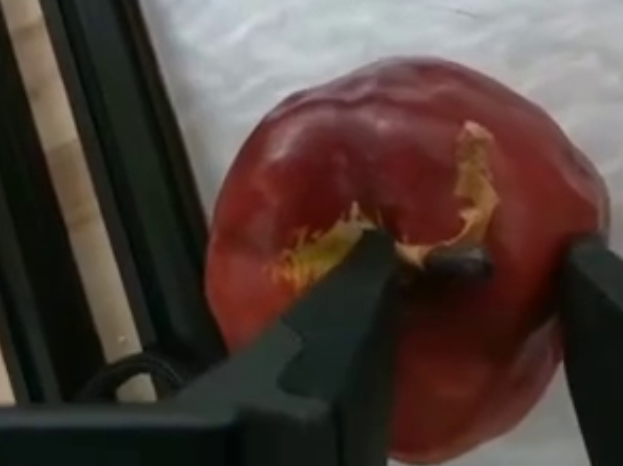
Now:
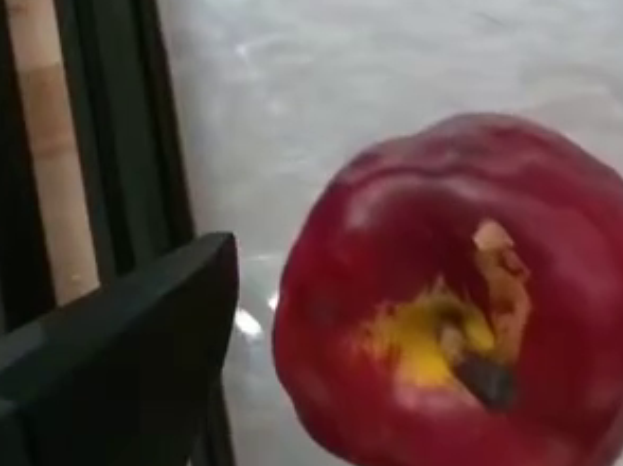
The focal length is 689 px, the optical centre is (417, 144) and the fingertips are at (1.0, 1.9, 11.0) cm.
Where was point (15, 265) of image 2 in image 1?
[61, 333]
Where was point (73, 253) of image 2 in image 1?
[114, 315]
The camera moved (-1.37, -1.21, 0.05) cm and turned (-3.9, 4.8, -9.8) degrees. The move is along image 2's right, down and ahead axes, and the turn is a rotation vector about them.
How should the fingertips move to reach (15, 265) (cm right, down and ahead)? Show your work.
Same point in image 1: (61, 333)
Lens distortion: small
With the camera's turn undone = (61, 333) rotated by (3.9, -4.8, 9.8) degrees = (-34, 222)
Parallax in x = -34 - 15 = -49 px
Pixels from centre = -34 - 417 = -451 px
Depth = (focal length * move right - pixels from centre * move ahead) / parallax = (689 * (-1.37) - (-451) * 0.05) / (-49) = (-943.93 - (-22.55)) / (-49) = -921.38 / (-49) = 18.8 cm
Right of the camera: about -11.1 cm
Down from the camera: about 3.4 cm
Offset = (right, down, depth) - fingertips = (-11.1, 3.4, 18.8) - (1.0, 1.9, 11.0) = (-12.1, 1.5, 7.8) cm
Between the fingers? no
